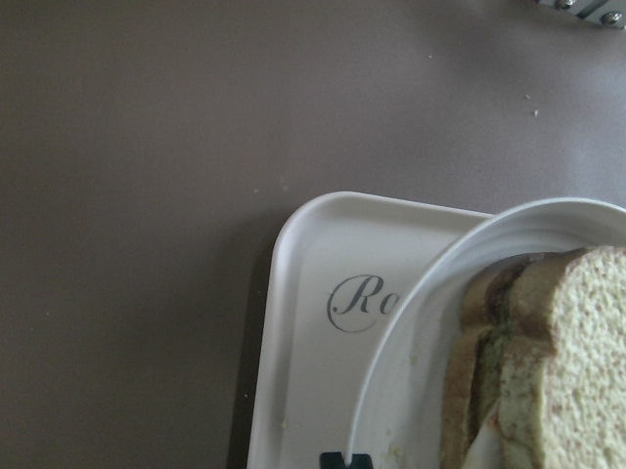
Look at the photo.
Estimate the camera's range to the tray at pixel [304, 322].
Answer: about 0.202 meters
How distant is pixel [226, 190] from pixel [336, 85]?
Answer: about 0.077 meters
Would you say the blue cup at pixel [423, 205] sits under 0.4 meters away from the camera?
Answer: I'd need a view that shows the blue cup, and this one doesn't.
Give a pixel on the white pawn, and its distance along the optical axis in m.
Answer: I can't spot any white pawn.
